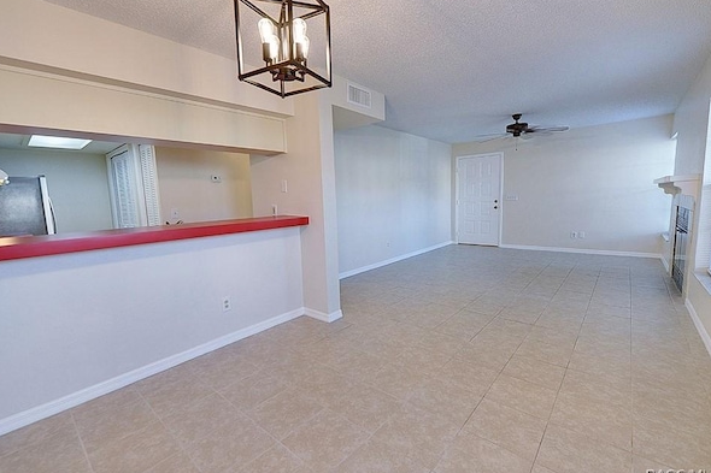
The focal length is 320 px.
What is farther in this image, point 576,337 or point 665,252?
point 665,252

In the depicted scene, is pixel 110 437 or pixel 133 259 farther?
pixel 133 259

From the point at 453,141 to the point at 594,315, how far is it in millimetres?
4845

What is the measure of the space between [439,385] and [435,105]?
3335mm

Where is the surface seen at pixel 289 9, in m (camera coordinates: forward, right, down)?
(1.16, -0.25, -0.85)

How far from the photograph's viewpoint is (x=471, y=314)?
3216 mm

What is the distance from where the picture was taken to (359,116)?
11.3 feet

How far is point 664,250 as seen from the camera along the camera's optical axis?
16.9 feet

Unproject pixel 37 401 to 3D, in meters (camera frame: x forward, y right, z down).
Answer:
(1.80, -1.85, 0.96)

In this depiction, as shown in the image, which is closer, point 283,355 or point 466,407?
point 466,407

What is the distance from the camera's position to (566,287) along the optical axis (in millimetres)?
4027

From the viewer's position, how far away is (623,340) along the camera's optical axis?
2.62 m

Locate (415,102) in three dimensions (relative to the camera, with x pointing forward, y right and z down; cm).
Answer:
(391, 73, -166)

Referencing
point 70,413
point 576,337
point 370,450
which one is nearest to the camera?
point 370,450

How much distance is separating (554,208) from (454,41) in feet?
16.5

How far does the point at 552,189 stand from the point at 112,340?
23.0 feet

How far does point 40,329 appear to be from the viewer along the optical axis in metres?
1.80

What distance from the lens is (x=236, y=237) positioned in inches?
108

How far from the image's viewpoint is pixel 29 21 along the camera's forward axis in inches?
66.9

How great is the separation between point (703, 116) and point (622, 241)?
322cm

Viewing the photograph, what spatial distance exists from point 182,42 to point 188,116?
508 millimetres

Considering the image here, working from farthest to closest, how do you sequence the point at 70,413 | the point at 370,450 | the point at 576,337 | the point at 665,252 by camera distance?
the point at 665,252 > the point at 576,337 > the point at 70,413 > the point at 370,450

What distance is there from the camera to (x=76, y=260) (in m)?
1.91
